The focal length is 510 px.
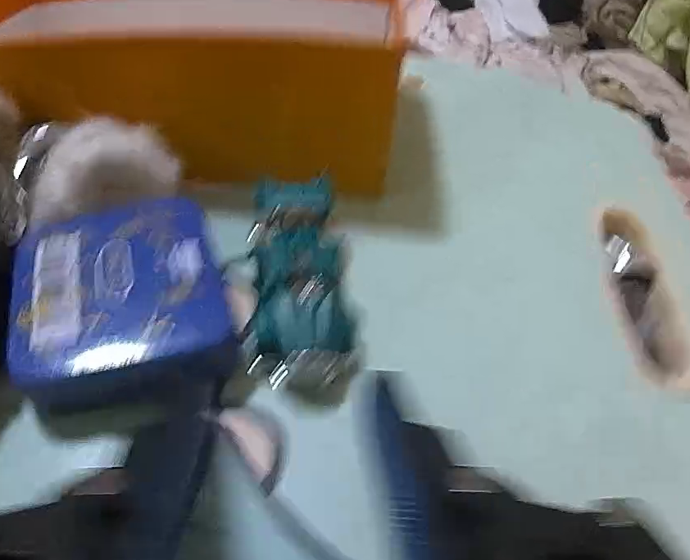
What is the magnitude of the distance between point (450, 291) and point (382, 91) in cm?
7.3

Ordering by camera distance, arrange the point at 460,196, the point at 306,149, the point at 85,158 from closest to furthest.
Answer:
the point at 85,158 → the point at 306,149 → the point at 460,196

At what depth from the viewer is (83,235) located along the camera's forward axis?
13.7cm

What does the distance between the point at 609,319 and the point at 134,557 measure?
0.175 m

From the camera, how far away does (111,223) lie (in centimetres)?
14.2

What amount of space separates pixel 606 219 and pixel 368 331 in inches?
5.76

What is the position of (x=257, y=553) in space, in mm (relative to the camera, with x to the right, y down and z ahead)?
(-18, 63, 102)

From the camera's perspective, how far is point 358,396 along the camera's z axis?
0.139 meters

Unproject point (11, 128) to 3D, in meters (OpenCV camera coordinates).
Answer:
(-0.123, -0.056, 0.152)

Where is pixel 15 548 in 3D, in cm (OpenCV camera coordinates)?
(-4.7, 4.1, 5.5)

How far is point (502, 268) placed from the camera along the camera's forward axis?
7.34 inches

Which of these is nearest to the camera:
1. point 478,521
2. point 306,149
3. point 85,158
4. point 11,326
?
point 478,521

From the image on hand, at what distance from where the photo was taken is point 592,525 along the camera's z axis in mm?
68

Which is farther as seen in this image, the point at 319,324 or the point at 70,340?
the point at 319,324

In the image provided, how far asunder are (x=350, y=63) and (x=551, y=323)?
113mm

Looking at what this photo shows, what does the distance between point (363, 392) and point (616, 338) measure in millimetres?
100

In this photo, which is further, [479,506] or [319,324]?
[319,324]

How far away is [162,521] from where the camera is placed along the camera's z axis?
6.7 cm

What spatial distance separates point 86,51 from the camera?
14.6 centimetres

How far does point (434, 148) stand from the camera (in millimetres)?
247

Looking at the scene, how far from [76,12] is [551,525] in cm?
32.4

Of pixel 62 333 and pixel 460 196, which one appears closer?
pixel 62 333

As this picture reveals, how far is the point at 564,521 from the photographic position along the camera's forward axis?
7.0cm
